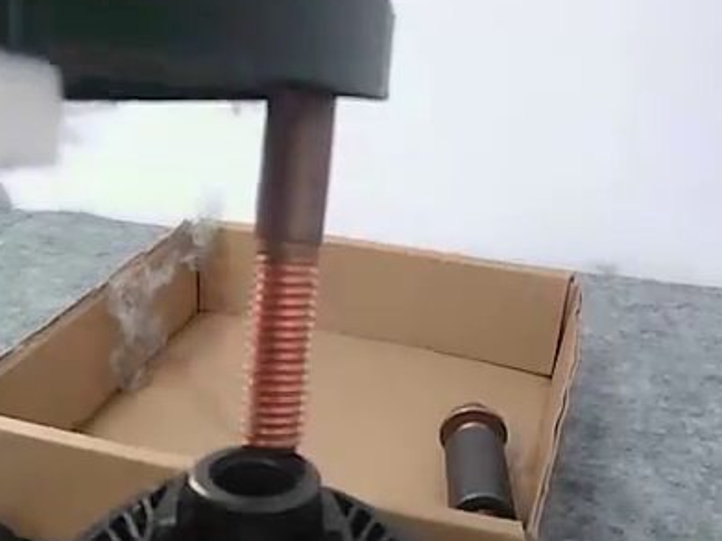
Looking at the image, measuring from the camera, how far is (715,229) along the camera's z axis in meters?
0.447

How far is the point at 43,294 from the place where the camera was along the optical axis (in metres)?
0.408

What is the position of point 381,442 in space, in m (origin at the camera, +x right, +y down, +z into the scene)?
(0.007, 0.062, 0.303)

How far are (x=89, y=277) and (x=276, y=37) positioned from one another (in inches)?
14.58

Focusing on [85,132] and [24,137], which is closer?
[24,137]

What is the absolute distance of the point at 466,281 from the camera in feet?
1.120

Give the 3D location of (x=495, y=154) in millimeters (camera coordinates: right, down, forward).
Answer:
(70, -61, 455)

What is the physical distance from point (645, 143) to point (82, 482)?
0.330m

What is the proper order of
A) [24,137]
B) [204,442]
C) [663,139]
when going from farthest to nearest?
1. [663,139]
2. [204,442]
3. [24,137]

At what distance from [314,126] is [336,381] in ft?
0.763

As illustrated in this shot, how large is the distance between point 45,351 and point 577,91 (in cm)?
28.8

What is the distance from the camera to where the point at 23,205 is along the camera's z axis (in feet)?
1.725

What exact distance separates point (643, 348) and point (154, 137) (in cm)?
29.1

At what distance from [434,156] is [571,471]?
0.713ft

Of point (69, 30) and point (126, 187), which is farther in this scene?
point (126, 187)

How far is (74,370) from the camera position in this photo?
0.967 ft

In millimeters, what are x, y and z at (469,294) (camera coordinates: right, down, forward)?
(44, 10, 343)

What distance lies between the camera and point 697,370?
1.167ft

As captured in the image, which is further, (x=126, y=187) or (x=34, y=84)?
(x=126, y=187)

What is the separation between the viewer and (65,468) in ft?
0.716

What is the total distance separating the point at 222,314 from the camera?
38.4 cm

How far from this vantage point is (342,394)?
12.95 inches

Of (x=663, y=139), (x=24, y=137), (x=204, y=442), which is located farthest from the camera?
(x=663, y=139)
